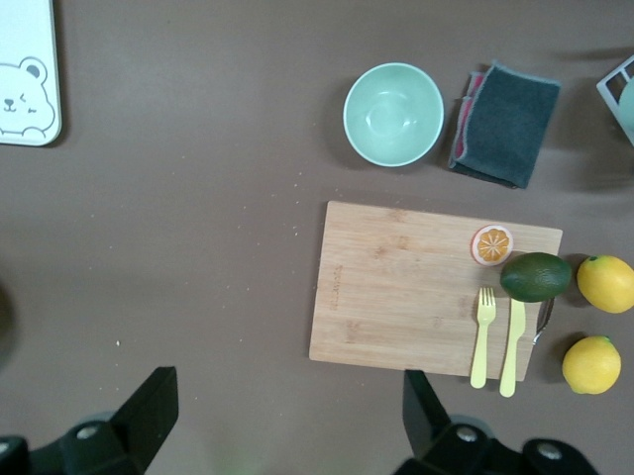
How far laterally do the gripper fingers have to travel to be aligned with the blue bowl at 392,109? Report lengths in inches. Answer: Right by 4 inches
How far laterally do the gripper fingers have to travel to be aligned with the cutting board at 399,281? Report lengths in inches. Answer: Right by 5 inches
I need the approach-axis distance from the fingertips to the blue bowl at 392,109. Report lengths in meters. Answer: ~0.35 meters
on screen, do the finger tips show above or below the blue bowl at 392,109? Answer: Below
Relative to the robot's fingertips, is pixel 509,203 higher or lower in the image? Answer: Higher
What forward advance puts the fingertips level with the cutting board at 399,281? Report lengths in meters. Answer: ~0.38 meters
